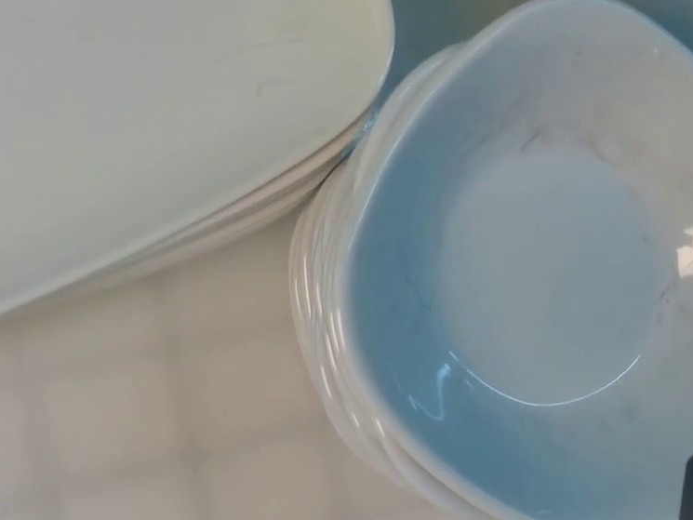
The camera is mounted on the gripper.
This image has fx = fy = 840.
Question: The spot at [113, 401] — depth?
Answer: ~0.296 meters

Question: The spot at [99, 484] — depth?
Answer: ~0.294 meters

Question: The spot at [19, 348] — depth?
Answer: ~0.290 meters

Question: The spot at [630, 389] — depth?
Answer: ~0.223 meters

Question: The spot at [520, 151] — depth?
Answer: ~0.216 meters

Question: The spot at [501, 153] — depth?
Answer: ~0.214 meters

